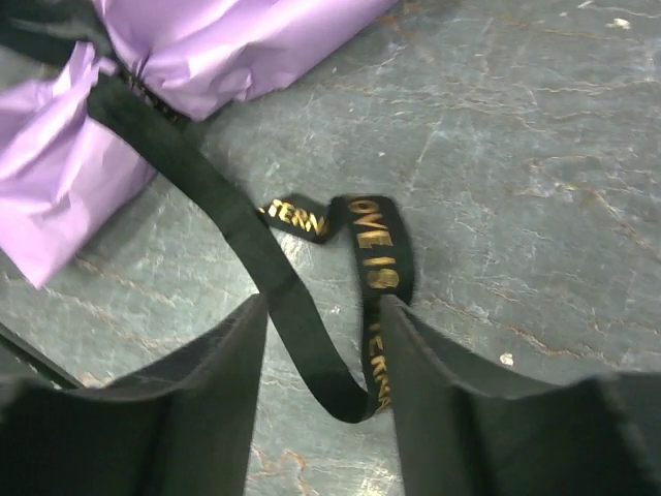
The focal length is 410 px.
Q: I need the distance between the fingertips and the lilac paper at pixel column 69, row 173. Answer in inches. Leave out the unit.
A: 6.5
